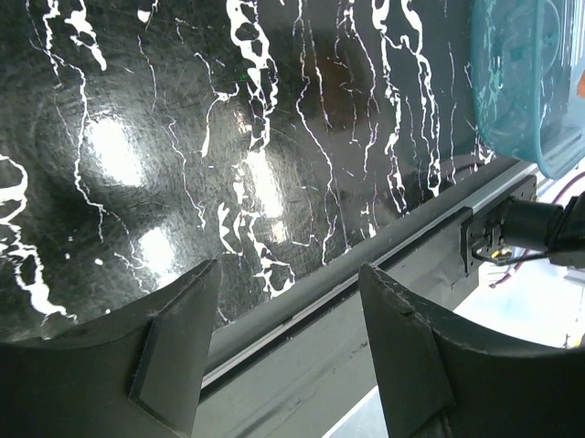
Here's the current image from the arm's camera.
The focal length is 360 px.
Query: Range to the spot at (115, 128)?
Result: 0.186 m
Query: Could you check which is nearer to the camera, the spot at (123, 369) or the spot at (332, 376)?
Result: the spot at (123, 369)
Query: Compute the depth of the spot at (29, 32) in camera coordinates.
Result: 0.158 m
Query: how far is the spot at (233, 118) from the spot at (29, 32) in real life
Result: 0.106 m
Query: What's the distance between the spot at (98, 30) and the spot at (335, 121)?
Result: 0.166 m
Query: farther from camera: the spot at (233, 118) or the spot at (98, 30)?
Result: the spot at (233, 118)
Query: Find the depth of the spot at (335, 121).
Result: 0.277 m
